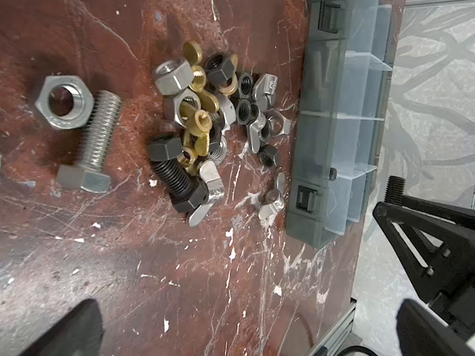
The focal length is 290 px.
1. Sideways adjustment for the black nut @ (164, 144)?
0.053 metres left
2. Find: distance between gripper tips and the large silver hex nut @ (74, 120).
0.119 metres
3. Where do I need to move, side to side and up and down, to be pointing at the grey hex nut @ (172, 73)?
0.046 metres left, 0.047 metres up
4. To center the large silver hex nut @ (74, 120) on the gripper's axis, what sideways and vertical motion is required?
0.087 metres left, 0.035 metres up
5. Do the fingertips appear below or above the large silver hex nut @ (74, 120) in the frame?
below
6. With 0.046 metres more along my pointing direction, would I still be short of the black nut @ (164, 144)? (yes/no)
yes
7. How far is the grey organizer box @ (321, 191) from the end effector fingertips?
0.251 metres
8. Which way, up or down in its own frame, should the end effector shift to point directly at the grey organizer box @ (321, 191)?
down
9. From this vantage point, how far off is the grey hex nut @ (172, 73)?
0.175 metres
